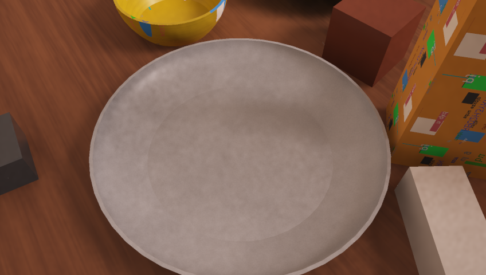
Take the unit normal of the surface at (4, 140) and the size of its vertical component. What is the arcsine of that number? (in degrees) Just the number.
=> 90
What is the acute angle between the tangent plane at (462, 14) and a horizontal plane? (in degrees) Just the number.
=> 90
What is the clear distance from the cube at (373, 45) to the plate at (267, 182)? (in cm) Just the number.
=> 2.5
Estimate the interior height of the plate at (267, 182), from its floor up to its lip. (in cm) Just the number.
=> 2.2
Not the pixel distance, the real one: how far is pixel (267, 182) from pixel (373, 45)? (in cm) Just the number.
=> 13.0
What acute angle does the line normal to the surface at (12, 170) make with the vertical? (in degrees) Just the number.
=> 90
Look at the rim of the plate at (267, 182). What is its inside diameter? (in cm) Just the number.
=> 18.6
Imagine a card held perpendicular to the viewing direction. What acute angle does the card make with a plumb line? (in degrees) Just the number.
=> 53
